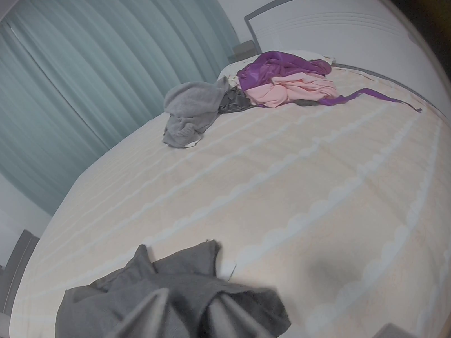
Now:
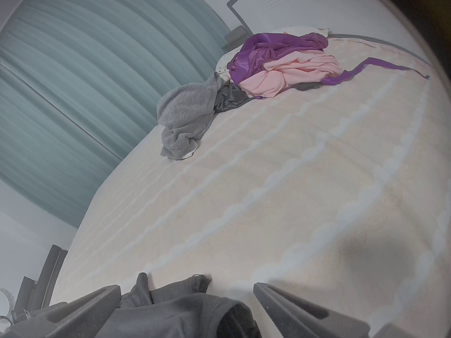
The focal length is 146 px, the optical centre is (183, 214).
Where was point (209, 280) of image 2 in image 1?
[220, 246]
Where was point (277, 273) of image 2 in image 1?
[284, 236]
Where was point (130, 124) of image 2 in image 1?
[123, 114]
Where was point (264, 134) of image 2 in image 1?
[267, 134]
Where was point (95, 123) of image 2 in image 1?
[89, 106]
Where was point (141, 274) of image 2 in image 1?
[141, 246]
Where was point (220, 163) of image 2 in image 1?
[225, 152]
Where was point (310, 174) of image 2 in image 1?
[306, 166]
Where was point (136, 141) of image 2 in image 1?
[127, 131]
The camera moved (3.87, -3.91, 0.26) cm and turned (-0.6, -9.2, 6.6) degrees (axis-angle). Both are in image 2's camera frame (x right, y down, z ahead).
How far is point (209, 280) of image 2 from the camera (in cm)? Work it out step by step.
In image 1: (220, 246)
Lens distortion: small
With the camera's turn undone = (220, 246) rotated by (0.6, 9.2, -6.6) degrees = (250, 240)
Shift in x = 250 - 209 = 41 px
Pixels from centre = 250 - 183 = 67 px
Depth = (focal length · move right - pixels from centre · move ahead) / shift = (146 · 3.87 - 67 · 0.26) / 41 = (565.02 - 17.42) / 41 = 547.6 / 41 = 13.4 cm
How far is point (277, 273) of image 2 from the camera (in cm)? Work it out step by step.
In image 1: (284, 236)
Lens distortion: too large to triangulate
Depth by eye ≈ 9.9 cm
